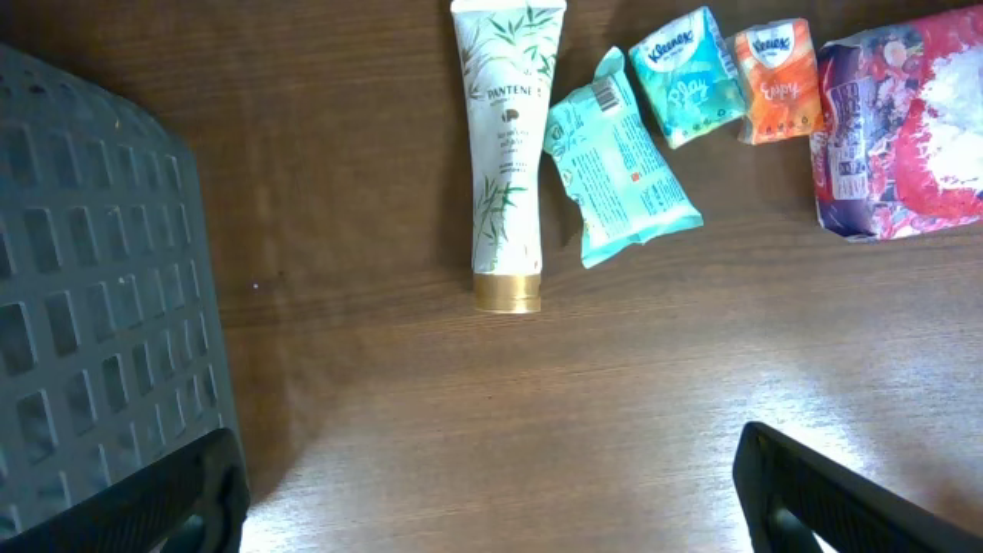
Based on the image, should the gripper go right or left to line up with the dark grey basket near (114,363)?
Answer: left
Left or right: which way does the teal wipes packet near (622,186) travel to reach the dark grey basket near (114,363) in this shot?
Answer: left
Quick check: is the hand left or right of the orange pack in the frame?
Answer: left
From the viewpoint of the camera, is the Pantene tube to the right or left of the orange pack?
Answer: left
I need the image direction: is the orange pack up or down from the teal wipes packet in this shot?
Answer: up
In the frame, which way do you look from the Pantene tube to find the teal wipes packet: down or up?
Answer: down
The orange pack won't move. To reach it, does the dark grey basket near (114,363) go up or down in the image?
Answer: up
